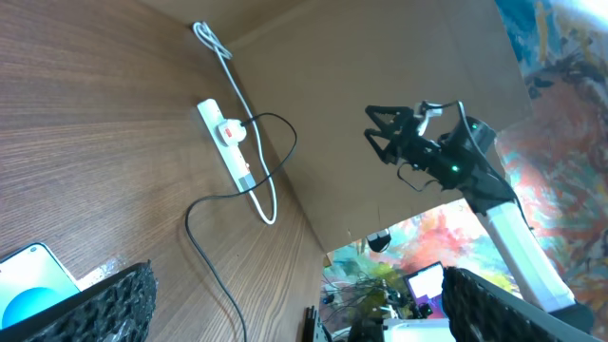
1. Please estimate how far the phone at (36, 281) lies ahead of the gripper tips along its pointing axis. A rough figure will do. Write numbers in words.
Four inches.
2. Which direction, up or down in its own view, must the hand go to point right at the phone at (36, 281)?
Down.
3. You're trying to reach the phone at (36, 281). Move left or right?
Left.
